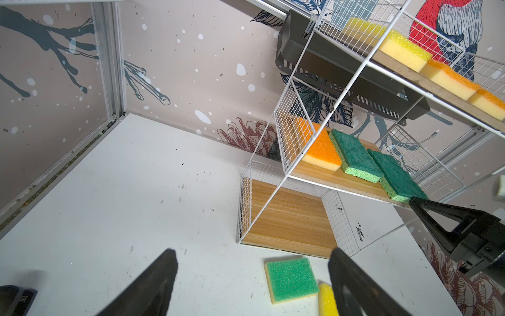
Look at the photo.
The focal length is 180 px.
Is the hidden dark green sponge at (398,184) to the right of the tool center point of the end effector? Reply YES or NO. Answer: YES
which direction should the gripper slide sideways so it gets farther from the yellow sponge at (327,299)? Answer: left
To bring the yellow sponge at (327,299) over to the hidden dark green sponge at (398,184), does the robot need to move it down or up in the image? Answer: up
Does forward motion of 10 centimeters put the gripper's fingertips on the near side of the point level with the hidden dark green sponge at (398,184)? Reply YES or NO. Answer: YES
